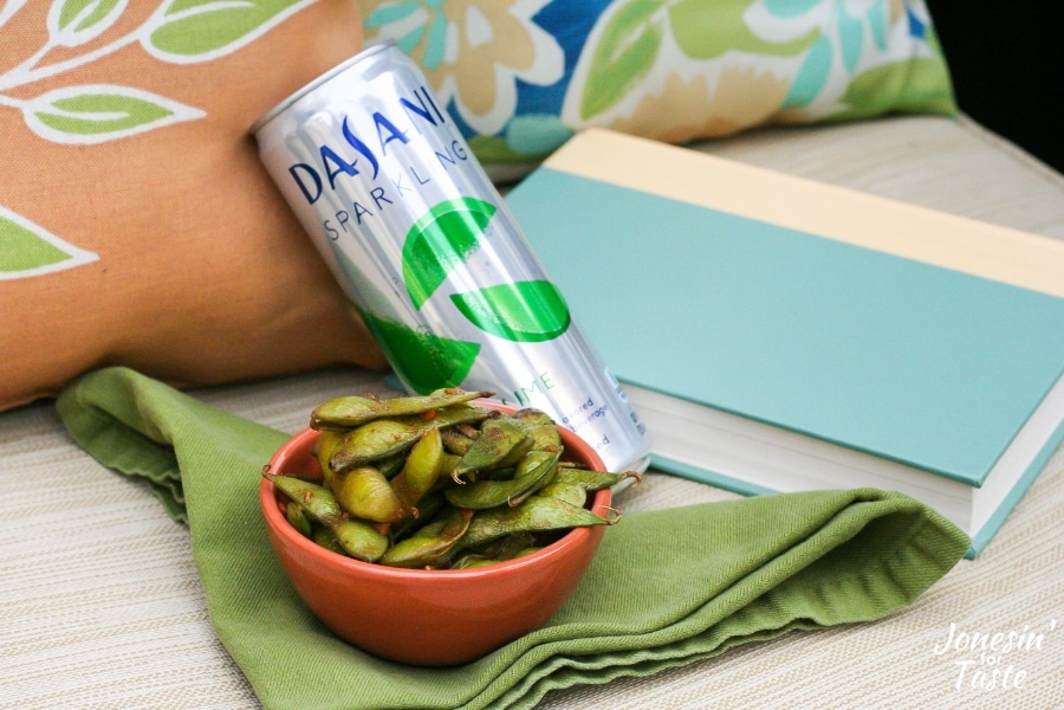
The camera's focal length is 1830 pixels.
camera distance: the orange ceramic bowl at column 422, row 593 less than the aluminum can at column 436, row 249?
yes

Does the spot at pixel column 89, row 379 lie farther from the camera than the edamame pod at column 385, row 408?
yes

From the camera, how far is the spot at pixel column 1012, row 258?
around 70.3 centimetres

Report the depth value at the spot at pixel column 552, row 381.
around 61.6 centimetres

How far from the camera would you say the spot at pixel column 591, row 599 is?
around 56.9 centimetres

